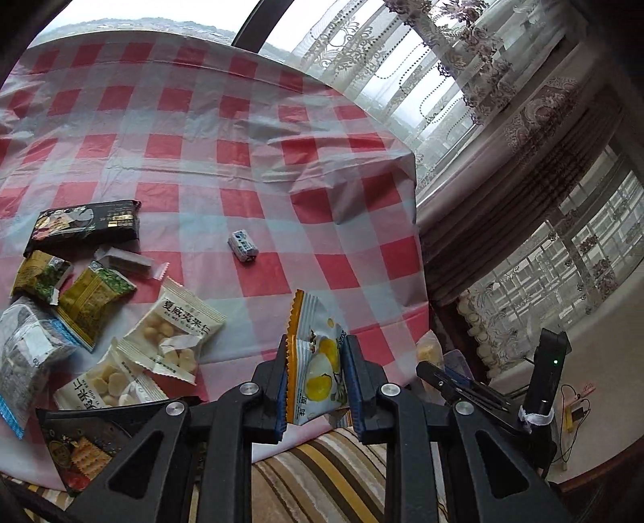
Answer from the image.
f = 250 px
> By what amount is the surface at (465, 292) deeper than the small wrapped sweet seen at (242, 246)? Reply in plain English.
The surface at (465, 292) is more remote from the camera than the small wrapped sweet seen at (242, 246) by 139 cm.
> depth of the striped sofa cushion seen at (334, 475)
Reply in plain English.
From the lens, the striped sofa cushion seen at (334, 475) is about 14 cm away.
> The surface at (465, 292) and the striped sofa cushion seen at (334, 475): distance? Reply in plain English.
A string stretched from the surface at (465, 292) to the striped sofa cushion seen at (334, 475) would measure 187 cm.
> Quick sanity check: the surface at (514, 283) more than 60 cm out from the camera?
Yes
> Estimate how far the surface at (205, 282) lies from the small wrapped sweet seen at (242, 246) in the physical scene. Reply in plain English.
The direct distance between the small wrapped sweet seen at (242, 246) and the surface at (205, 282) works out to 6 cm.
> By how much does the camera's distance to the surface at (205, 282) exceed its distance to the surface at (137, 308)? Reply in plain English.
Compared with the surface at (137, 308), the surface at (205, 282) is farther from the lens by 5 cm.
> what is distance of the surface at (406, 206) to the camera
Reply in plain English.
The distance from the camera to the surface at (406, 206) is 35 cm.
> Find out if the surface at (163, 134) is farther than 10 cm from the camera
Yes
